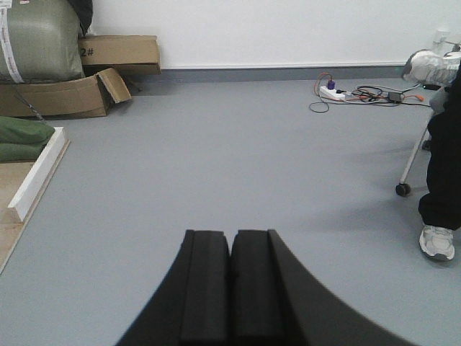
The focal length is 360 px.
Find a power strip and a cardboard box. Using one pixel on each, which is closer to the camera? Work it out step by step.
Power strip: pixel (325, 93), depth ≈ 257.0 cm
Cardboard box: pixel (132, 54), depth ≈ 231.9 cm
Comparison: 231.9 < 257.0
Answer: cardboard box
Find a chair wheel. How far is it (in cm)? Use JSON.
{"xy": [402, 189], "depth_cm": 160.9}
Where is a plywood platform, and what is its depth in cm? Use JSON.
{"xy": [24, 180], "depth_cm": 151.8}
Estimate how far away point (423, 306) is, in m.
1.147
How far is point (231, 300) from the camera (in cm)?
9.8
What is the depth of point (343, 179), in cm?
172.5
